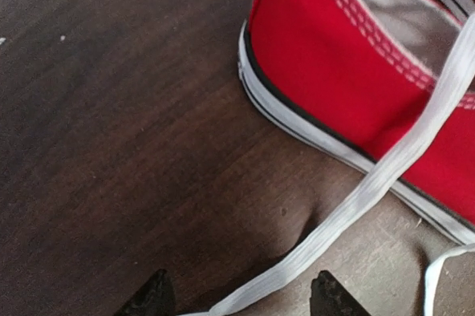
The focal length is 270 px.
How much approach distance remains between the fingertips and the shoe near 343,48 (cm)? A rough figure will do. Don't use digits.

One centimetre

Calculate the gripper-frame translation, excluding approach, that aligns the gripper with the shoe near 343,48. I need it in cm. A rough figure will do. Don't use digits.

Right three centimetres, up eight centimetres

